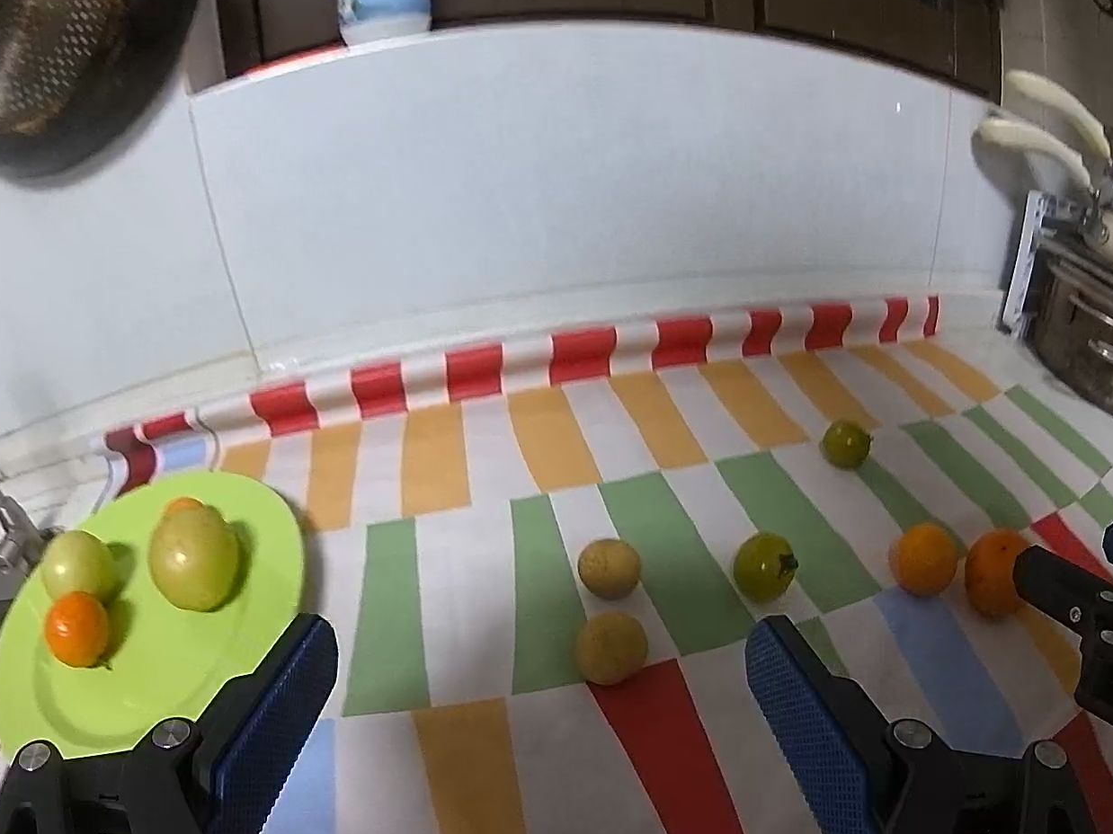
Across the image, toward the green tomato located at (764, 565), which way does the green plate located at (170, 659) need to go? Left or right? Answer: right
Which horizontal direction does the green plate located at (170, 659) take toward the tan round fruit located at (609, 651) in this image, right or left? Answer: right
